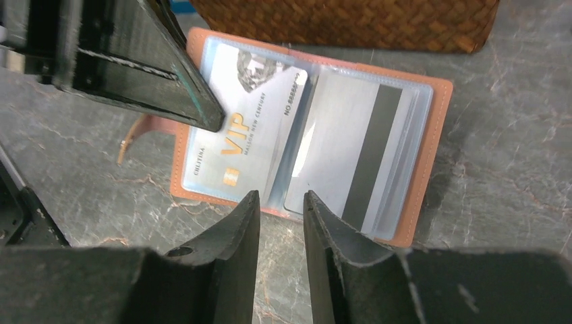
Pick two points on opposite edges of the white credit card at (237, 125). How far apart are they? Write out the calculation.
True size: about 8.9 cm
Edge pixels: (216, 196), (260, 55)
Apparent size = sqrt((260 - 216)^2 + (196 - 55)^2) = 148 px
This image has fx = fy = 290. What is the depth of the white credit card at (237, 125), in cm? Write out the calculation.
Distance = focal length * true size / apparent size = 290 * 8.9 / 148 = 17.4 cm
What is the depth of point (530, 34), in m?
0.210
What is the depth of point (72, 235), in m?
0.313
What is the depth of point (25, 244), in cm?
33.3
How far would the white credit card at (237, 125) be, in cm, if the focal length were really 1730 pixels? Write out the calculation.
Distance = focal length * true size / apparent size = 1730 * 8.9 / 148 = 104.0 cm
